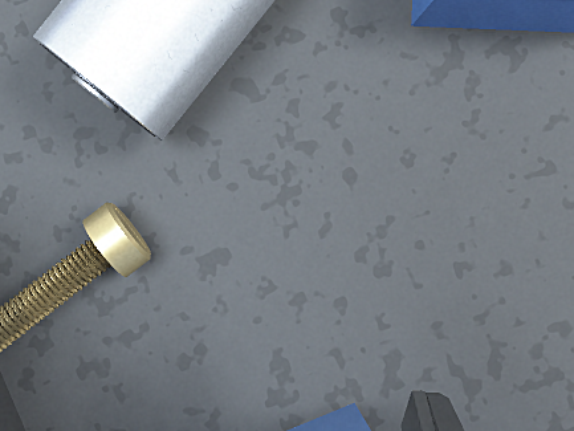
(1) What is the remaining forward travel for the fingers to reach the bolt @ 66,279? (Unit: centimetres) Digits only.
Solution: 5.0
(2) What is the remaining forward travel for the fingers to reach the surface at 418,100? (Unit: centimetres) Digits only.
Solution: 8.0
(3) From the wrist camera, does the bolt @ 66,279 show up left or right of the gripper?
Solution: left
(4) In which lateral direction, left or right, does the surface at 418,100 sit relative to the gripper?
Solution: right
